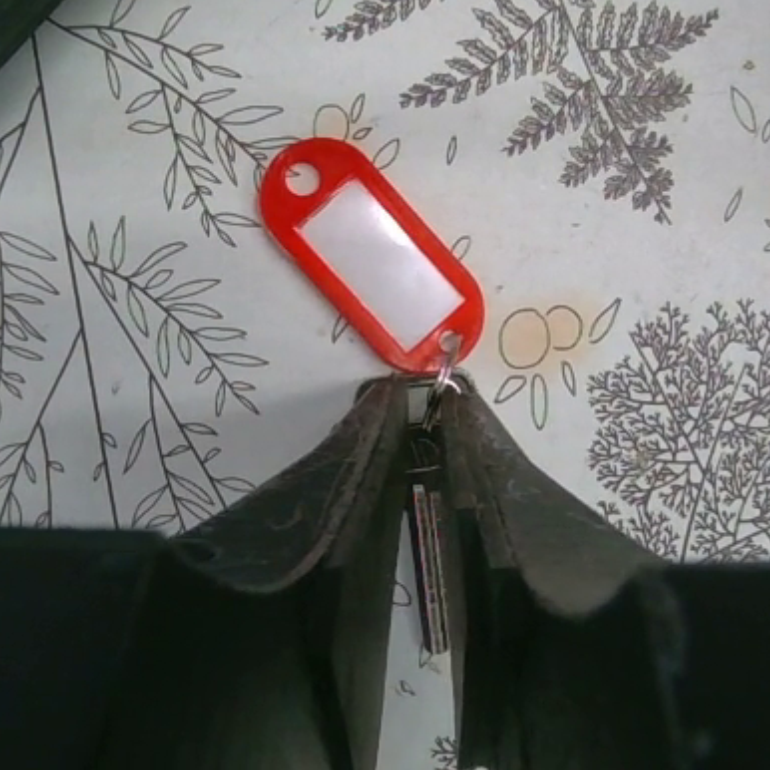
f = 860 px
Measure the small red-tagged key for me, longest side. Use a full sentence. Taking its longest dimension, the small red-tagged key measures about 4.9 cm.
